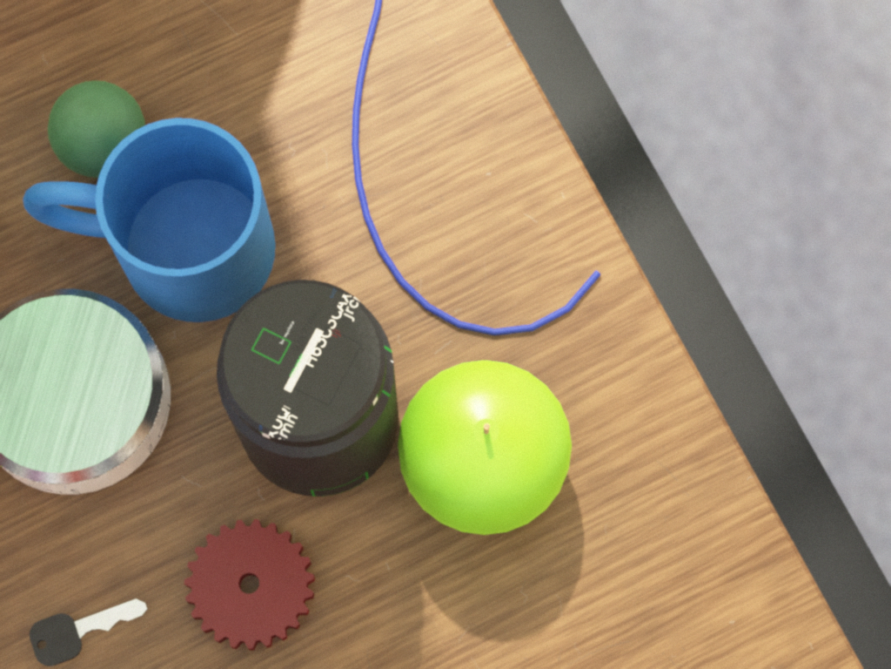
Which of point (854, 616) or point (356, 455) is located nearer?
point (356, 455)

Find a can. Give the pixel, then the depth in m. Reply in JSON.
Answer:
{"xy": [77, 391], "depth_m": 0.876}

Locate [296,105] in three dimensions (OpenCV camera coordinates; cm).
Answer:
(-6.8, -10.4, 94.4)

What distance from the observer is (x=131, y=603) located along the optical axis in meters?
0.887

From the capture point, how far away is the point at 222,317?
919 millimetres

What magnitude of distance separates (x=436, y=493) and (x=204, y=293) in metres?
0.131

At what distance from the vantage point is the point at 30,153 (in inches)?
36.95

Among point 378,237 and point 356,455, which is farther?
point 378,237

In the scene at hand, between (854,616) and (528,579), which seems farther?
(854,616)

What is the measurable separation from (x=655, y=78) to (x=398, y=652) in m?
0.878

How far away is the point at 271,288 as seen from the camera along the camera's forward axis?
803 mm

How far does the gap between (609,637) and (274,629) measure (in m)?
0.143

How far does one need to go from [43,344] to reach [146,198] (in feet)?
0.285

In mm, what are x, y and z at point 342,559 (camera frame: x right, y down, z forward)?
(-44, 97, 894)

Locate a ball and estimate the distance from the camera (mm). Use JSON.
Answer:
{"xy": [91, 125], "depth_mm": 897}

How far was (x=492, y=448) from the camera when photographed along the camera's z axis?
838 millimetres

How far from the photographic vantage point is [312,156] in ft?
3.079

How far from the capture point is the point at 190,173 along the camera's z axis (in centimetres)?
92.3

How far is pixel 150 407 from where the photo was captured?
87.5 centimetres
